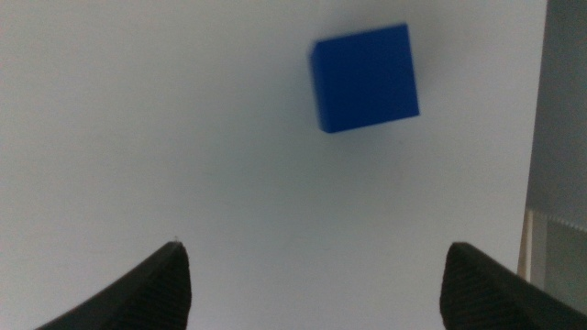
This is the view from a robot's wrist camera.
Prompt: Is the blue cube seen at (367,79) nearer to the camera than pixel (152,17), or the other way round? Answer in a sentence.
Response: Comparing how far pixel (152,17) and the blue cube seen at (367,79) are from the camera, the nearer is the blue cube seen at (367,79).

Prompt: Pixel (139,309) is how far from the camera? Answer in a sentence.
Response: Pixel (139,309) lies at roughly 87 millimeters from the camera.

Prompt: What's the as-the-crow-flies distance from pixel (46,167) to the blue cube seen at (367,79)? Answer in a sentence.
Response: In the real scene, pixel (46,167) and the blue cube seen at (367,79) are separated by 202 millimeters, point to point.

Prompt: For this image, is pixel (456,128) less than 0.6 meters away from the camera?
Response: Yep.

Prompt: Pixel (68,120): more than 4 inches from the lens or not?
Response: Yep.

